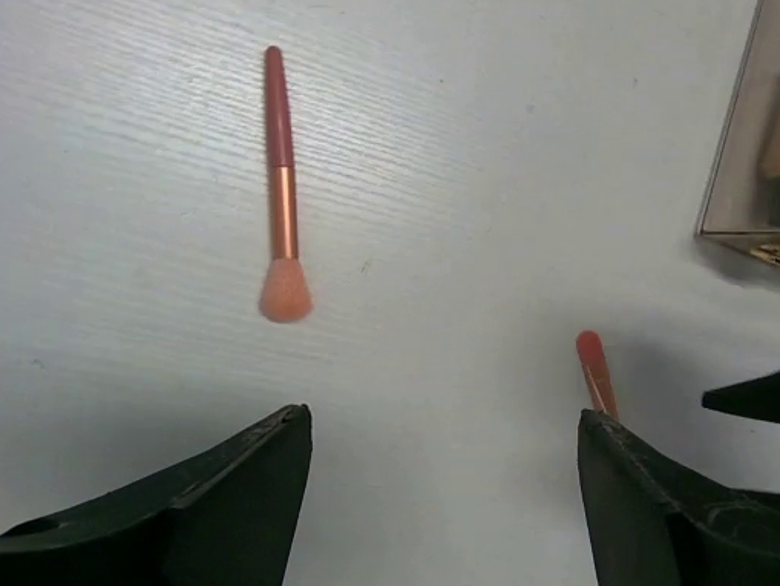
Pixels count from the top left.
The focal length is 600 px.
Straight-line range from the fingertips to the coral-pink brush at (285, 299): 0.150 m.
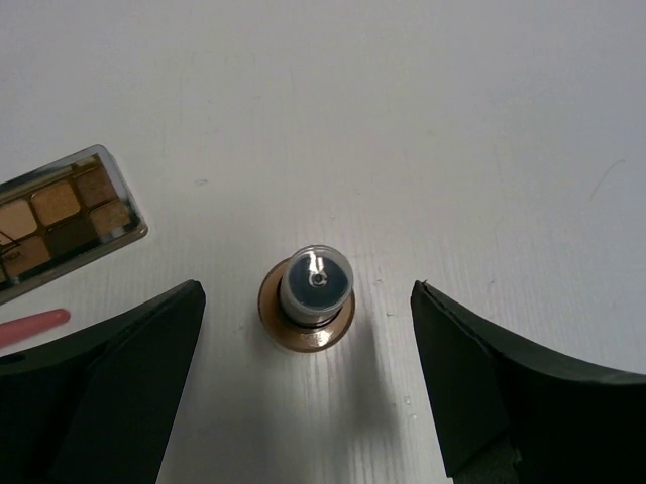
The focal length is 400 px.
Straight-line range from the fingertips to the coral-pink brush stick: 0.133 m.
